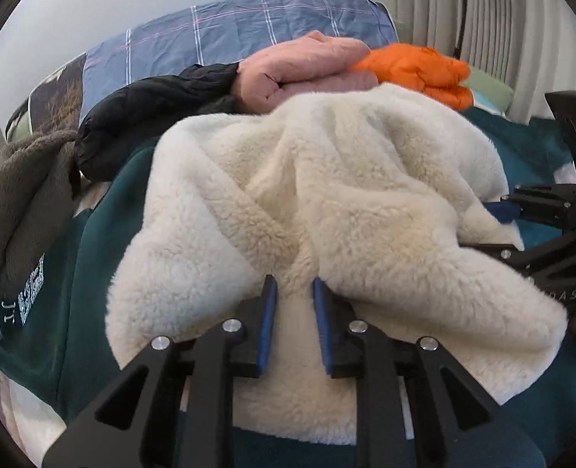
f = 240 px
**camera to pixel x=231, y=243 distance pls**
about 104 millimeters

**Identify whichever of pixel x=362, y=83 and pixel x=217, y=262 lies farther from the camera.**
pixel x=362, y=83

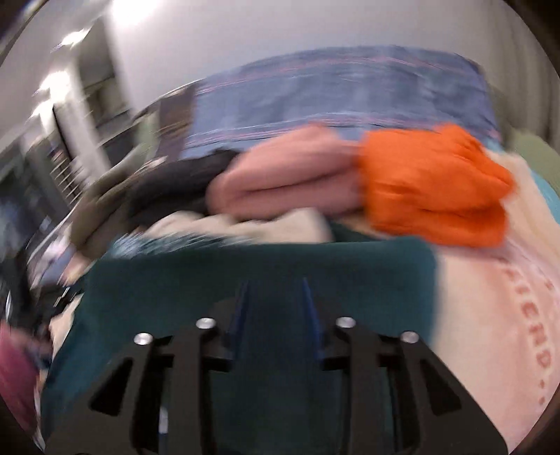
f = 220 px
**camera to pixel x=144, y=218 distance pls**
about 364 millimeters

**Identify whichever of pixel x=102, y=211 and pixel x=199, y=53 lies farther from the camera.**
pixel x=199, y=53

